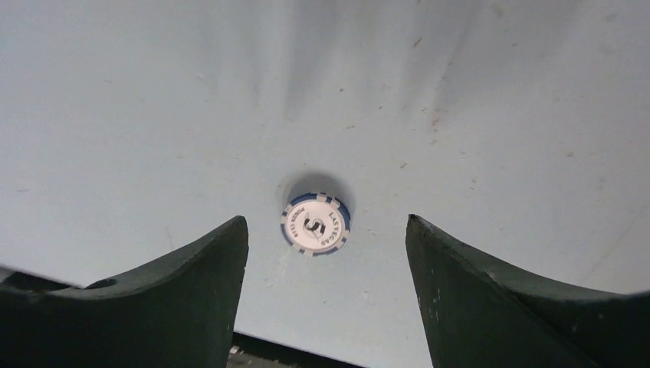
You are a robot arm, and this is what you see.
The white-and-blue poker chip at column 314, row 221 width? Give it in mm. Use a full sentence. Edge to edge, the white-and-blue poker chip at column 314, row 221 spans 40 mm.
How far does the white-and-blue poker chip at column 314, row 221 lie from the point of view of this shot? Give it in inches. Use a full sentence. The camera sees the white-and-blue poker chip at column 314, row 221 at a depth of 7.5 in.
